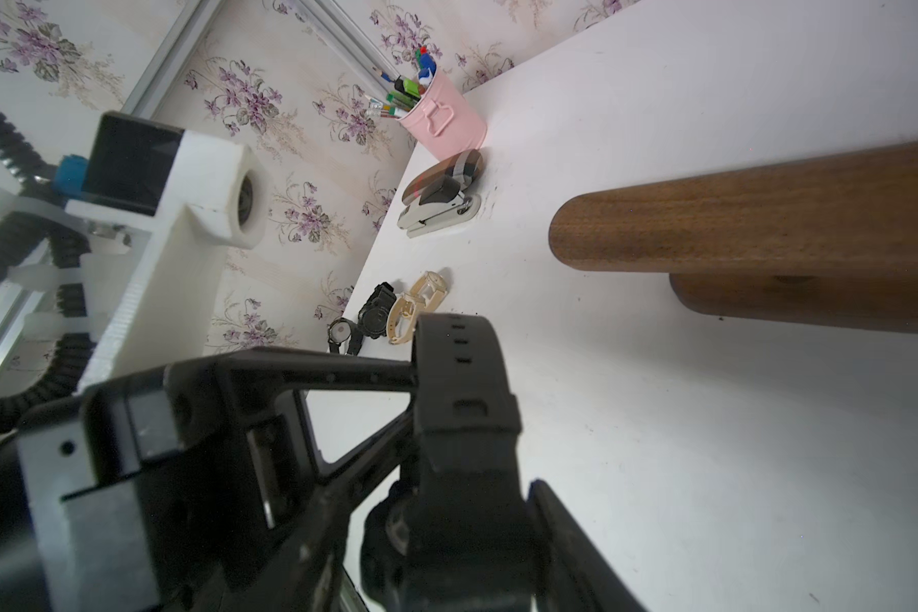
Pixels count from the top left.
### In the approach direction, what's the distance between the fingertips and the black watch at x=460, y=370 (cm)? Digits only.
1.2

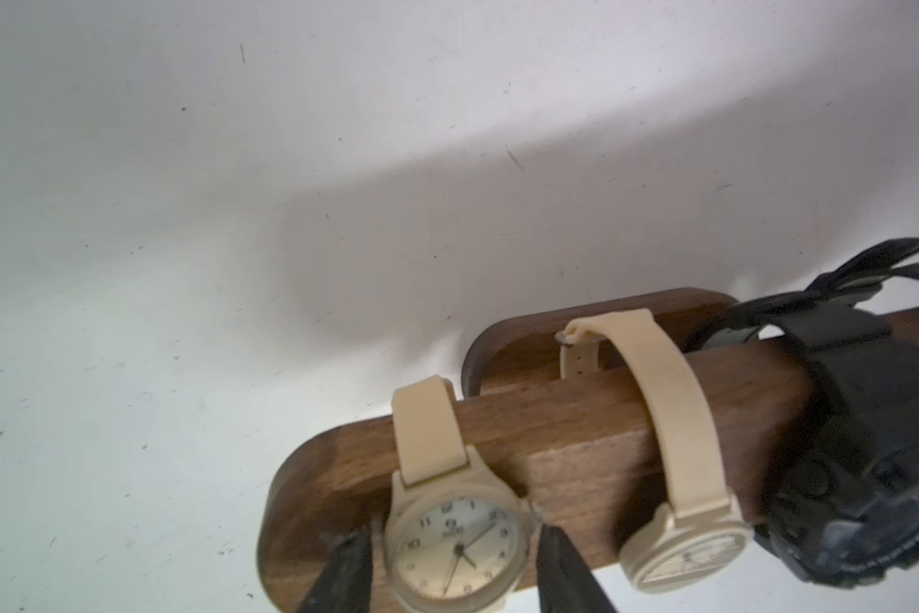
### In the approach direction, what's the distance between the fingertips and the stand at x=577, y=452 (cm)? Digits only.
1.1

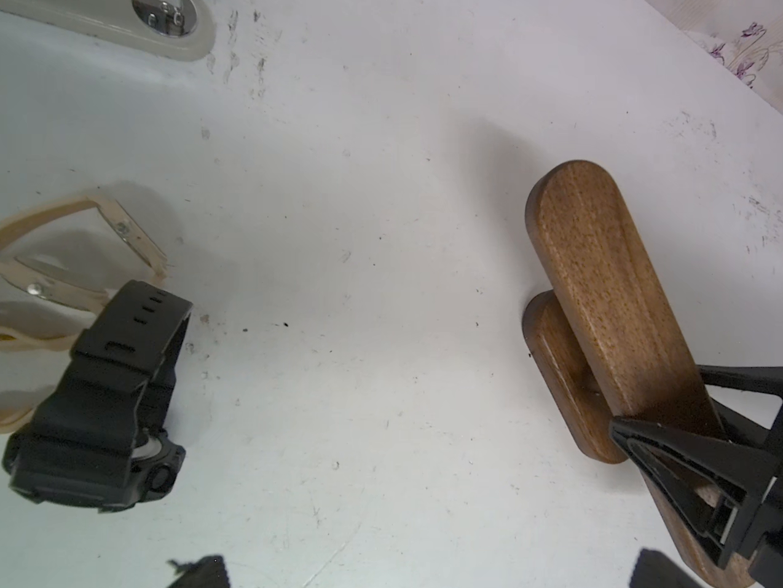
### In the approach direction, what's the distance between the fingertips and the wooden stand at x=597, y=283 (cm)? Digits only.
14.7

